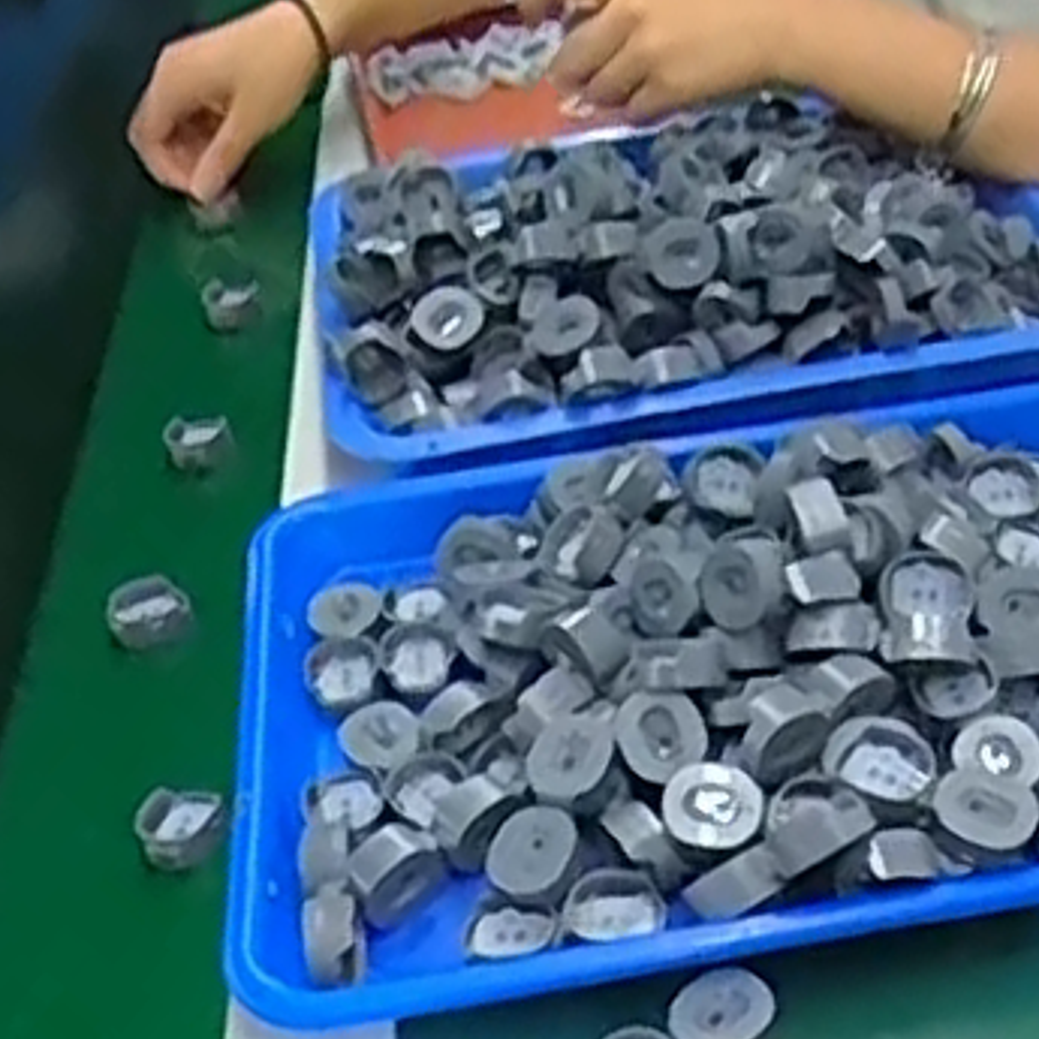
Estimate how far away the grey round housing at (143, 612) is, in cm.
64.5
